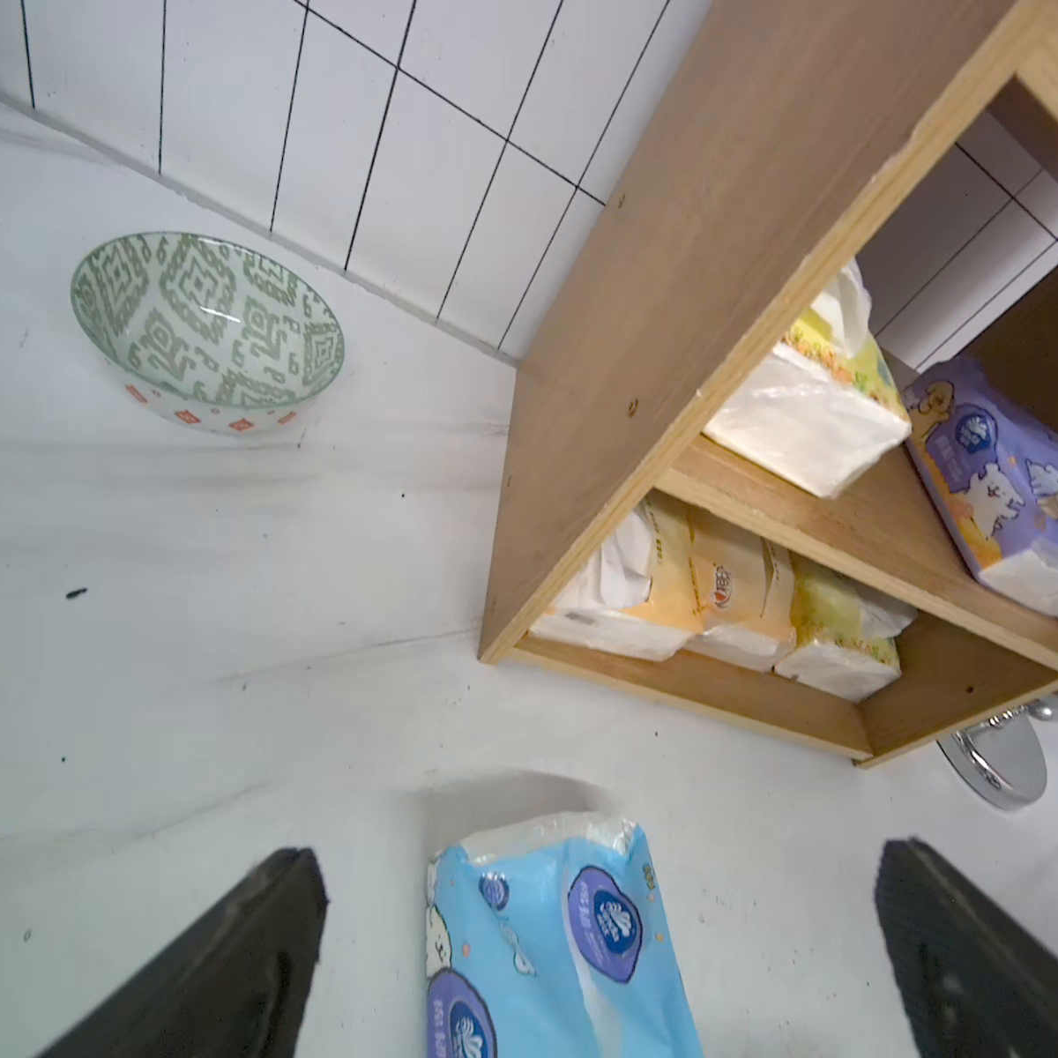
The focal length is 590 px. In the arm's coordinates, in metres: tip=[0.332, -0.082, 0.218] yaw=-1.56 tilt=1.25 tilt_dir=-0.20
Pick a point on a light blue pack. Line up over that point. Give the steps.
Light blue pack: at (551, 964)
Going straight down, the gripper lands at: (303, 996)
Offset right in the picture ≈ 0.083 m
Offset up in the picture ≈ 0.010 m
Picture right, in the arm's axes = (cos(yaw), sin(yaw)) = (cos(-1.56), sin(-1.56)) = (0.011, -1.000)
Picture up, in the arm's axes = (-sin(yaw), cos(yaw)) = (1.000, 0.011)
Move = offset right · picture right + offset up · picture up = 0.083 · (0.011, -1.000) + 0.010 · (1.000, 0.011) = (0.011, -0.083) m
New position = tip + move = (0.332, -0.082) + (0.011, -0.083) = (0.343, -0.165) m
Distance to move = √(0.011² + (-0.083)²) = 0.084 m
Lined up before moving (within 0.02 m)? 0.084 ≥ 0.02, so no
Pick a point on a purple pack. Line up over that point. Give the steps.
Purple pack: at (1045, 531)
Going straight down, the gripper lands at: (303, 996)
Offset right in the picture ≈ 0.261 m
Offset up in the picture ≈ 0.170 m
Picture right, in the arm's axes = (cos(yaw), sin(yaw)) = (cos(-1.56), sin(-1.56)) = (0.011, -1.000)
Picture up, in the arm's axes = (-sin(yaw), cos(yaw)) = (1.000, 0.011)
Move = offset right · picture right + offset up · picture up = 0.261 · (0.011, -1.000) + 0.170 · (1.000, 0.011) = (0.173, -0.259) m
New position = tip + move = (0.332, -0.082) + (0.173, -0.259) = (0.505, -0.341) m
Distance to move = √(0.173² + (-0.259)²) = 0.311 m
Lined up before moving (within 0.02 m)? 0.311 ≥ 0.02, so no
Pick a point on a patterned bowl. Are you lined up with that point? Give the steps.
Patterned bowl: at (204, 321)
Going straight down, the gripper lands at: (303, 996)
Offset right in the picture ≈ -0.144 m
Offset up in the picture ≈ 0.287 m
Picture right, in the arm's axes = (cos(yaw), sin(yaw)) = (cos(-1.56), sin(-1.56)) = (0.011, -1.000)
Picture up, in the arm's axes = (-sin(yaw), cos(yaw)) = (1.000, 0.011)
Move = offset right · picture right + offset up · picture up = -0.144 · (0.011, -1.000) + 0.287 · (1.000, 0.011) = (0.285, 0.147) m
New position = tip + move = (0.332, -0.082) + (0.285, 0.147) = (0.617, 0.065) m
Distance to move = √(0.285² + 0.147²) = 0.321 m
Lined up (within 0.02 m)? 0.321 ≥ 0.02, so no
